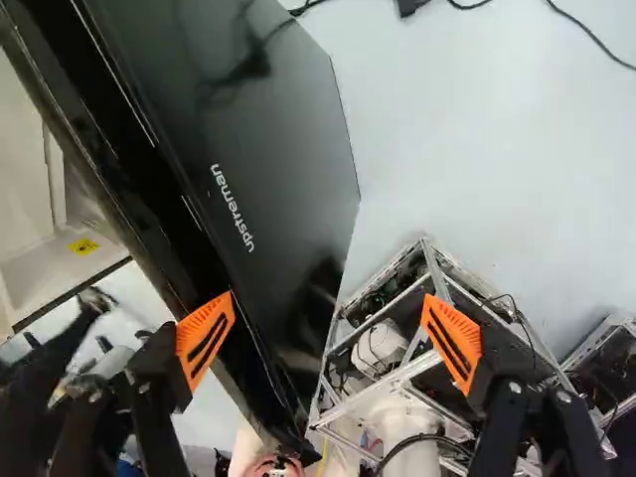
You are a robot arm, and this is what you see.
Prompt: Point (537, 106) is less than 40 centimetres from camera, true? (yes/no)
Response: No

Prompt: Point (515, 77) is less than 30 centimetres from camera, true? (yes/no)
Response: No

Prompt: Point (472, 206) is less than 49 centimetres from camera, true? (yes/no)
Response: No

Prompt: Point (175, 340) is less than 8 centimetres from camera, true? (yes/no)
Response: No

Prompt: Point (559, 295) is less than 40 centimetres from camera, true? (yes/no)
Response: No

